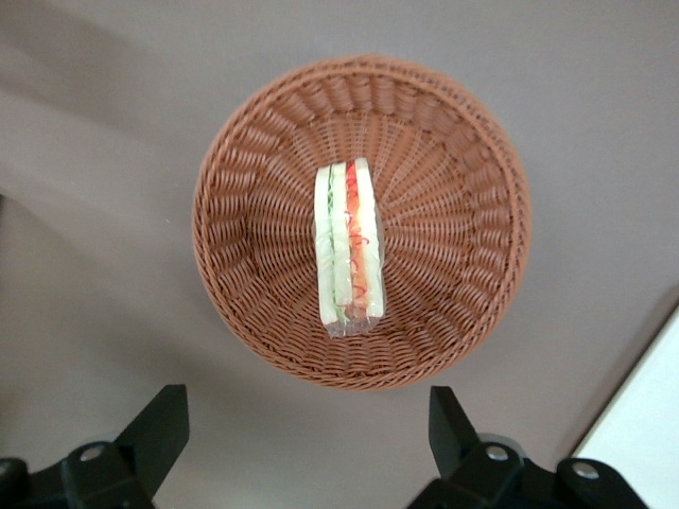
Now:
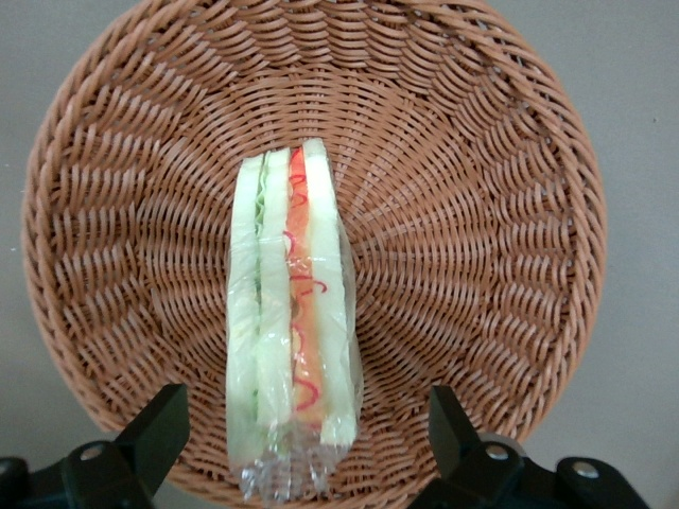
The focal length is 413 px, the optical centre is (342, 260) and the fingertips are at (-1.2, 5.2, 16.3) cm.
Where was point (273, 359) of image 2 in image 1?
[342, 275]
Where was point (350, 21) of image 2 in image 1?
[385, 90]
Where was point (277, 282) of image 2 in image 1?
[342, 238]
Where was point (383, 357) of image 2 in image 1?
[398, 294]
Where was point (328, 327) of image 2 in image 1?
[370, 259]
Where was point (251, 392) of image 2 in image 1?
[332, 291]
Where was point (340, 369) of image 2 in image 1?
[376, 279]
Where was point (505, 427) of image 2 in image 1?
[470, 333]
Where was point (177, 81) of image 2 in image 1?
[281, 122]
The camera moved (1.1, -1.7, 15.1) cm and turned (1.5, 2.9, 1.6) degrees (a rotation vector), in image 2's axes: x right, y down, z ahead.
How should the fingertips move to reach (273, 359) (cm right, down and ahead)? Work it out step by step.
Match in image 1: (342, 275)
Lens distortion: small
Without the rotation = (342, 275) rotated by (-1.5, -2.9, -1.6) degrees = (322, 286)
Shift in y = 286 - 359 = -73 px
Pixels from centre = 286 - 260 = 26 px
Depth = (focal length × move down - pixels from centre × move ahead) / shift = (413 × (-1.7) - 26 × 15.1) / (-73) = (-702.1 - 392.6) / (-73) = -1094.7 / (-73) = 15.0 cm
Right of the camera = (x - centre x) × depth / focal length = (273 - 342) × 15.0 / 413 = -2.5 cm
Down from the camera = (y - centre y) × depth / focal length = (359 - 260) × 15.0 / 413 = 3.6 cm
Offset = (right, down, depth) - fingertips = (-2.5, 3.6, 15.0) - (-1.2, 5.2, 16.3) = (-1.3, -1.6, -1.3) cm
If I closed now, would that point be between the fingertips? maybe
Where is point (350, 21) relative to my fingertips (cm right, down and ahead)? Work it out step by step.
Match in image 1: (385, 90)
Lens distortion: small
Without the rotation = (385, 90) rotated by (-1.5, -2.9, -1.6) degrees = (359, 102)
Shift in y = 102 - 21 = 81 px
Pixels from centre = 102 - 260 = -158 px
Depth = (focal length × move down - pixels from centre × move ahead) / shift = (413 × (-1.7) - (-158) × 15.1) / 81 = (-702.1 - (-2385.8)) / 81 = 1683.7 / 81 = 20.8 cm
Right of the camera = (x - centre x) × depth / focal length = (350 - 342) × 20.8 / 413 = 0.4 cm
Down from the camera = (y - centre y) × depth / focal length = (21 - 260) × 20.8 / 413 = -12.0 cm
Offset = (right, down, depth) - fingertips = (0.4, -12.0, 20.8) - (-1.2, 5.2, 16.3) = (1.6, -17.2, 4.5) cm
If I closed now, would that point be between the fingertips? no
